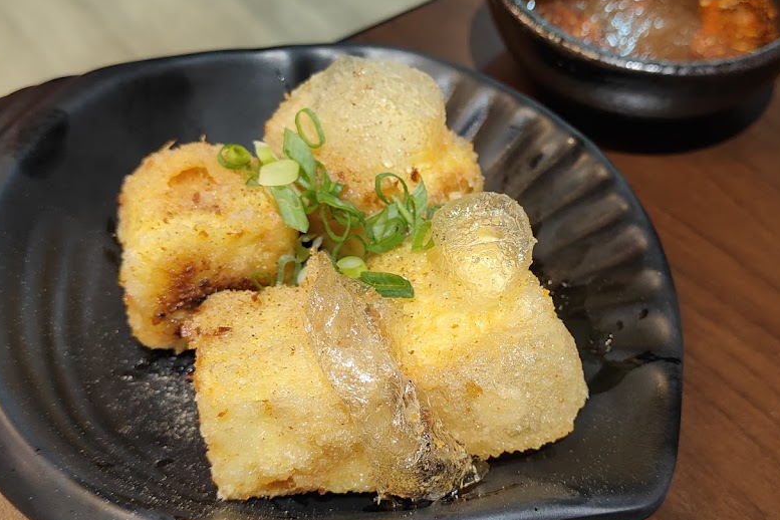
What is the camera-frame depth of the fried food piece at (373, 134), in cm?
29.1
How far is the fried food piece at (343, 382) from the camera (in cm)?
24.2
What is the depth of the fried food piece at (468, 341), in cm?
25.2
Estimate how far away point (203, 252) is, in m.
0.276
